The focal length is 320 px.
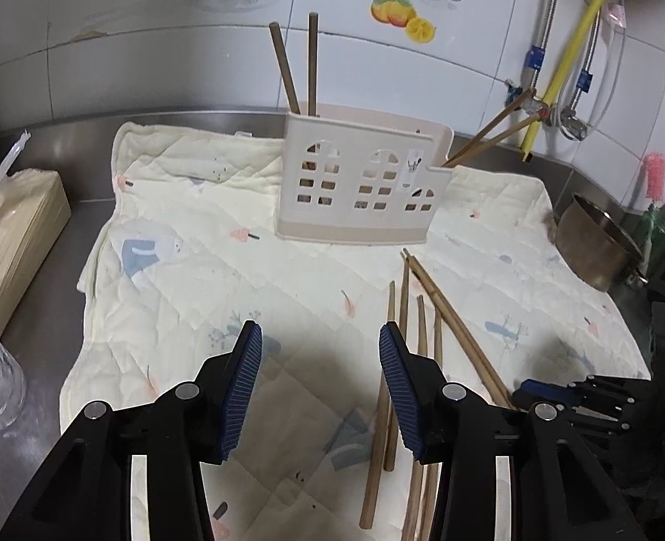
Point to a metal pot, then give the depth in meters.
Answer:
[593, 245], 0.381 meters

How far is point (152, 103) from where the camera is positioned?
32.2cm

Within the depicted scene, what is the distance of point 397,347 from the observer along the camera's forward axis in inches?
4.12

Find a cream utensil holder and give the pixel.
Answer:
(362, 187)

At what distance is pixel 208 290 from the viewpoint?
280 mm

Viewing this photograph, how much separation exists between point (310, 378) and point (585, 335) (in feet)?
1.178

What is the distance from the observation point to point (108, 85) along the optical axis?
28.4 centimetres

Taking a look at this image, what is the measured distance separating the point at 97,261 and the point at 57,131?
22.1cm

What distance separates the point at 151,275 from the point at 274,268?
0.125 meters

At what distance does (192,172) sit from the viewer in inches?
13.88

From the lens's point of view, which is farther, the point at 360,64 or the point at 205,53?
the point at 360,64

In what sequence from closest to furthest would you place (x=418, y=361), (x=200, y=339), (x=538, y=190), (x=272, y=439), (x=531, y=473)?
1. (x=531, y=473)
2. (x=418, y=361)
3. (x=272, y=439)
4. (x=200, y=339)
5. (x=538, y=190)

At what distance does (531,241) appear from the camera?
0.471m

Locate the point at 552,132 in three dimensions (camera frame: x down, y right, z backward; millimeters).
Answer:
(-268, 450, -494)

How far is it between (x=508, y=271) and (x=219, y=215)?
381 mm

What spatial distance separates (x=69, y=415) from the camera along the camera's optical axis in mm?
154

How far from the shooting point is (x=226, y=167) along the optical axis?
361 mm

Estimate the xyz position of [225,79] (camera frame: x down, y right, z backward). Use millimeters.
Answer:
(-235, -131, -331)

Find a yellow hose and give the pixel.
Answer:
(573,41)

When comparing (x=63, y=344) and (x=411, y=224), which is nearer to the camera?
(x=63, y=344)
